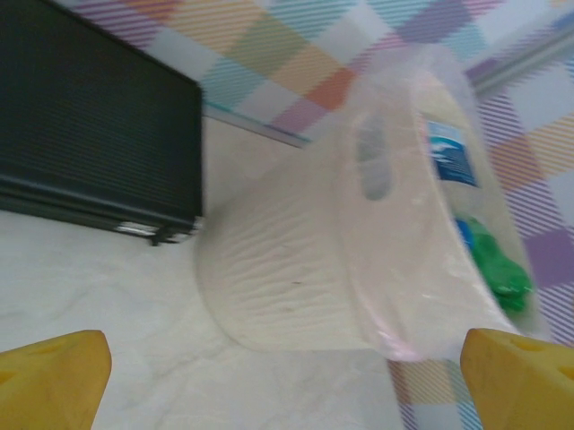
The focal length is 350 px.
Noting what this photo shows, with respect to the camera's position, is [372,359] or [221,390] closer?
[221,390]

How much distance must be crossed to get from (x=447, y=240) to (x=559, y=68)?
1.922 feet

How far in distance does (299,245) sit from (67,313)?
8.49 inches

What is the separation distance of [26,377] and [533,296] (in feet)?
1.370

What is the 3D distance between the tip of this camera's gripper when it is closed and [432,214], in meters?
0.169

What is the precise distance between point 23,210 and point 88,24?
0.199 m

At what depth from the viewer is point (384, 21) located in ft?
1.582

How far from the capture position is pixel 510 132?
63.4cm

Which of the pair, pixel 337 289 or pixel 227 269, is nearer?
pixel 337 289

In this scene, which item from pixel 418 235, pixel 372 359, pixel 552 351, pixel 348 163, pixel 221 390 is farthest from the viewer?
pixel 372 359

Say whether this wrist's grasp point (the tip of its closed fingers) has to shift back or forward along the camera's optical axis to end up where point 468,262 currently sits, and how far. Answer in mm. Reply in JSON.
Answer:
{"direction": "forward", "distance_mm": 129}

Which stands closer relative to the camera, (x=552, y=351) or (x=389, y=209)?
(x=552, y=351)

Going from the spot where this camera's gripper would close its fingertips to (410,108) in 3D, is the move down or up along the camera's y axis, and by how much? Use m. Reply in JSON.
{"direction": "up", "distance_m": 0.111}

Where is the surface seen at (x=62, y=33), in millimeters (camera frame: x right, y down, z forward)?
(-207, -172, 328)

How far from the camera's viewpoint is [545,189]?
593 mm

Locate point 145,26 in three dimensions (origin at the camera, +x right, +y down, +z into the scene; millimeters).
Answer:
(-160, -224, 411)

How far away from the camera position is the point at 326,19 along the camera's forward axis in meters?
0.458

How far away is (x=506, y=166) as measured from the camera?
0.635 m

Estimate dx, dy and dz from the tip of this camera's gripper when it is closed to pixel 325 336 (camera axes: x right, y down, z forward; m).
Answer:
(0.040, 0.080, 0.243)

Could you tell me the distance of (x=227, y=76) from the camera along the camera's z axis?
517mm

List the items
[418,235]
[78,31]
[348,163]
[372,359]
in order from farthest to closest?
[372,359] > [78,31] > [348,163] > [418,235]

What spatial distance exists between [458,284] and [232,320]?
0.825 ft

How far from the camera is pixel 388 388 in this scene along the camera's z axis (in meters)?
0.644

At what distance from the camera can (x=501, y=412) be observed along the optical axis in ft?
0.258

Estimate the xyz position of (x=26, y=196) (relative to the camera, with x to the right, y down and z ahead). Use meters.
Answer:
(-0.201, -0.015, 0.274)

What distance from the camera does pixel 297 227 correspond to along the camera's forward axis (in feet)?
1.022

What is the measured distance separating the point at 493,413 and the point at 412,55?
280mm
